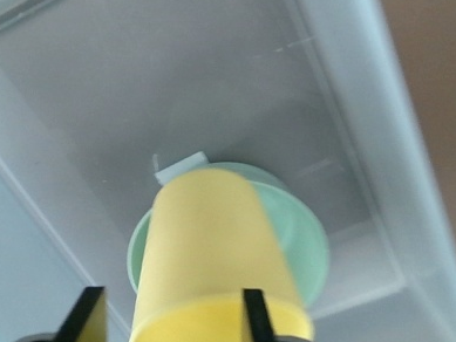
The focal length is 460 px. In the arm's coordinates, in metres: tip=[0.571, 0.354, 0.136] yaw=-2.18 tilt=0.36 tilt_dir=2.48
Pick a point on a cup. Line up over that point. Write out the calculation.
Cup: at (203, 239)
Where the gripper would land: (189, 140)
Gap right in the picture ≈ 0.010 m
Gap up in the picture ≈ -0.009 m
Picture right, in the arm's axes = (cos(yaw), sin(yaw)) = (cos(-2.18), sin(-2.18)) = (-0.572, -0.820)
Picture up, in the arm's axes = (-sin(yaw), cos(yaw)) = (0.820, -0.572)
Move = gap right × picture right + gap up × picture up = 0.010 × (-0.572, -0.820) + (-0.009) × (0.820, -0.572) = (-0.013, -0.003) m
New position = tip + move = (0.571, 0.354) + (-0.013, -0.003) = (0.558, 0.351) m
Length of the move = √((-0.013)² + (-0.003)²) = 0.013 m
Lined up before the move (within 0.02 m)? 0.013 < 0.02, so yes
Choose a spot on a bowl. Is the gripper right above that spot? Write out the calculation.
Bowl: at (307, 233)
Where the gripper would land: (189, 140)
Gap right in the picture ≈ 0.075 m
Gap up in the picture ≈ -0.055 m
Picture right, in the arm's axes = (cos(yaw), sin(yaw)) = (cos(-2.18), sin(-2.18)) = (-0.572, -0.820)
Picture up, in the arm's axes = (-sin(yaw), cos(yaw)) = (0.820, -0.572)
Move = gap right × picture right + gap up × picture up = 0.075 × (-0.572, -0.820) + (-0.055) × (0.820, -0.572) = (-0.088, -0.030) m
New position = tip + move = (0.571, 0.354) + (-0.088, -0.030) = (0.483, 0.324) m
Length of the move = √((-0.088)² + (-0.030)²) = 0.093 m
Lined up (within 0.02 m)? 0.093 ≥ 0.02, so no
